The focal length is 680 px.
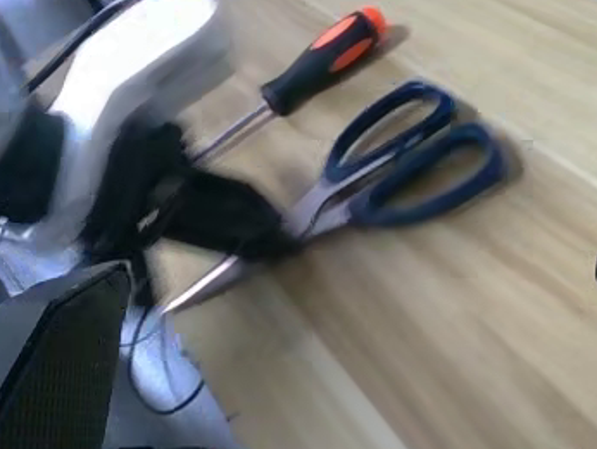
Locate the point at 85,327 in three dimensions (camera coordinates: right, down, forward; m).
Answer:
(-0.027, 0.013, 0.086)

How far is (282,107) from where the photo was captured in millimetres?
407

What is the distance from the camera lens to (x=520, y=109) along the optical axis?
344mm

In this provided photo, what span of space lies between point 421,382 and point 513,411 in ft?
0.123

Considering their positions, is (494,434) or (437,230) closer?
(494,434)

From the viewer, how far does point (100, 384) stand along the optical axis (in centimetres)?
9.0

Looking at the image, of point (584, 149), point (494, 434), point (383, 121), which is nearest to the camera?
point (494, 434)

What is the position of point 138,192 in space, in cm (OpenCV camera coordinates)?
(-6.3, -1.3, 26.9)

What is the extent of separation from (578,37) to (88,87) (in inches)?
10.07

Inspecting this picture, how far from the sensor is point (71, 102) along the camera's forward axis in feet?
0.857

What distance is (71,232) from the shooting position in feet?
0.856

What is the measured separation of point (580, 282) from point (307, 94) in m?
0.202

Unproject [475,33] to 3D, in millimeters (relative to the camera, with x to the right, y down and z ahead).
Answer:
(102, -111, 392)

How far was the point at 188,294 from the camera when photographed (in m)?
0.349

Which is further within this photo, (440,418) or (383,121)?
(383,121)

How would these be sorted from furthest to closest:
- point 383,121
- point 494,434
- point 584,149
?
point 383,121, point 584,149, point 494,434

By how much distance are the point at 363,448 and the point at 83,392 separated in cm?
20.1

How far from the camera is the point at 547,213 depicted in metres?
0.299

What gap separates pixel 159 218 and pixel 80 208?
0.037 meters

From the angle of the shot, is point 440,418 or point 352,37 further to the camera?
point 352,37

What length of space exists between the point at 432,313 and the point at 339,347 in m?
0.043

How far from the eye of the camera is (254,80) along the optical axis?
446 millimetres

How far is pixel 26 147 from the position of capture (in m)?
0.253
